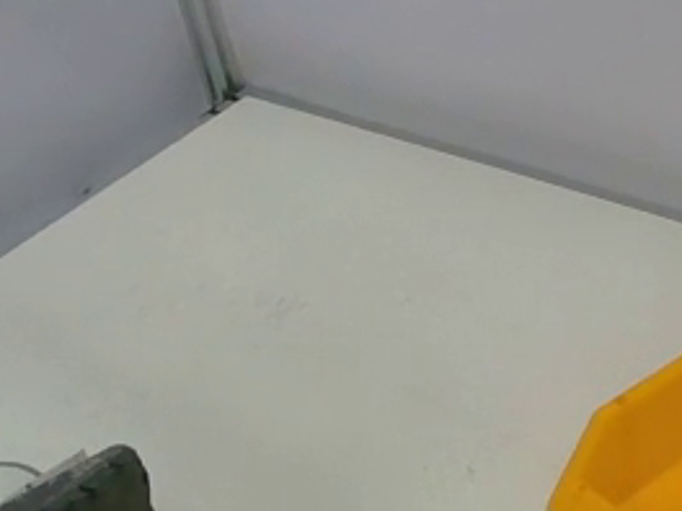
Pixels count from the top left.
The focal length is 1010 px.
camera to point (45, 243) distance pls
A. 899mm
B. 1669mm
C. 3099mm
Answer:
A
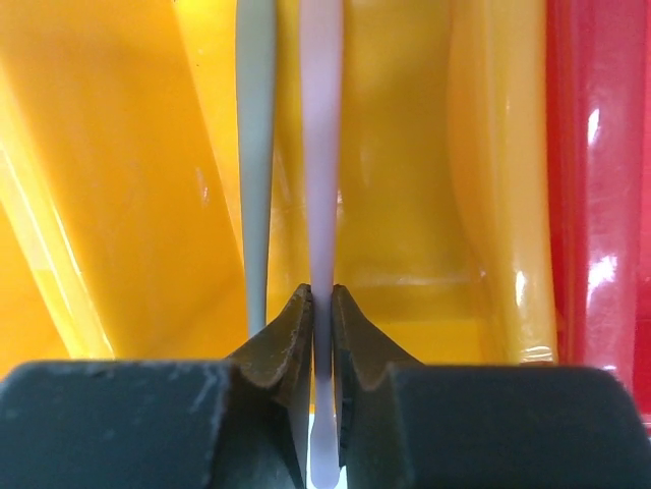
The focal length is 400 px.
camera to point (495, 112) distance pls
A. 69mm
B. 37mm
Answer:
A
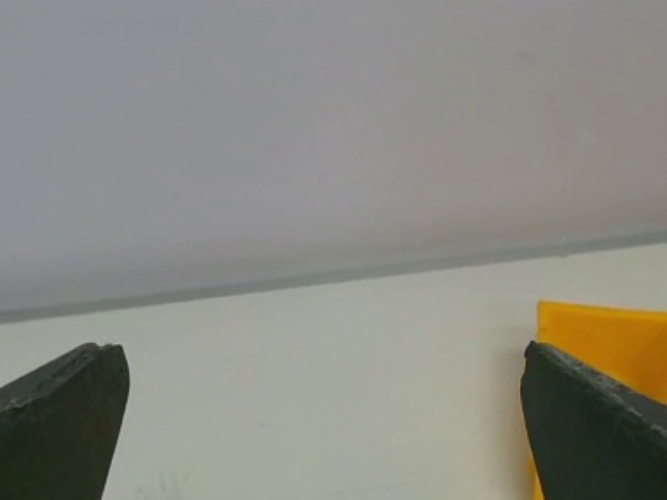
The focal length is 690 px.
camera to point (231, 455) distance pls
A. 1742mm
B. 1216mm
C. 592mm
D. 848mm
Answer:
C
